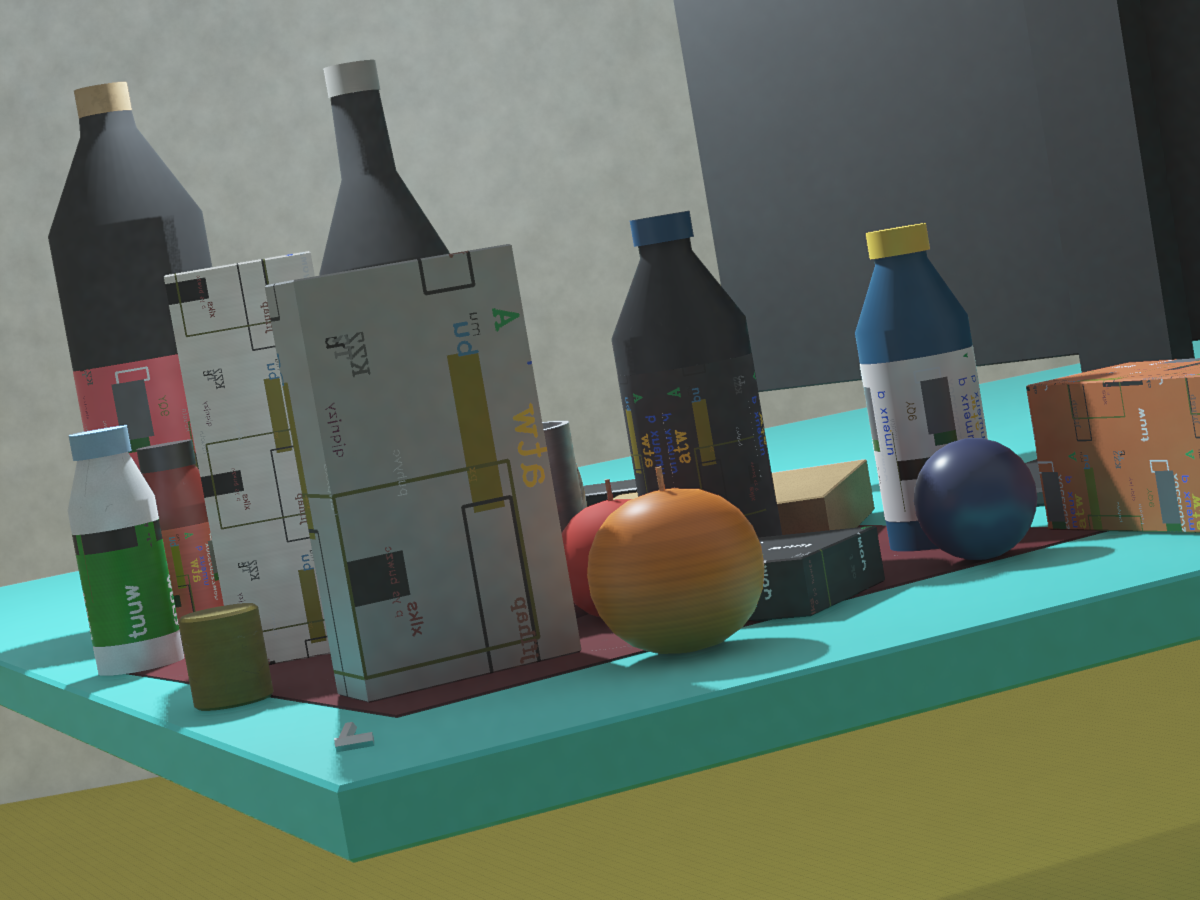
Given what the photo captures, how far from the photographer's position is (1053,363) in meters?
4.630

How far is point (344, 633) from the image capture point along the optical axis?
1.129 meters

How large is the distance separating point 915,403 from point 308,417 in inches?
12.79

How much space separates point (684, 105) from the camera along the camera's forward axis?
4.575m

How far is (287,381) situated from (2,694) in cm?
46.3

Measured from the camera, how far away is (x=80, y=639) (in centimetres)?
154.6

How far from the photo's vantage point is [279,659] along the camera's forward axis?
4.223 ft

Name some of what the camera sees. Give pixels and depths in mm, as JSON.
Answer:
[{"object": "cylinder", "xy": [226, 656], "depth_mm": 1167}, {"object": "box", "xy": [423, 471], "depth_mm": 1128}]

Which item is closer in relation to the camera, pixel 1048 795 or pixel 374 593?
pixel 374 593

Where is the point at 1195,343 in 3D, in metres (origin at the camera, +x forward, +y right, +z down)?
(2.361, 0.531, -0.095)

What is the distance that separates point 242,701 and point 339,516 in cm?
11.2

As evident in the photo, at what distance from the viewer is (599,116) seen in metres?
4.571

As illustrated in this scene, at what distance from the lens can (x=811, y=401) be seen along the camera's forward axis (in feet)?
15.155

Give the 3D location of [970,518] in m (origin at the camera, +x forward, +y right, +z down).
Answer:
(1.204, 0.168, 0.031)

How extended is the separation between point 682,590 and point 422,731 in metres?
0.122

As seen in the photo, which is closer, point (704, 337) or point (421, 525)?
point (421, 525)

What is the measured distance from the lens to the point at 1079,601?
107.9 centimetres

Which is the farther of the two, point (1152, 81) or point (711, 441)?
point (1152, 81)
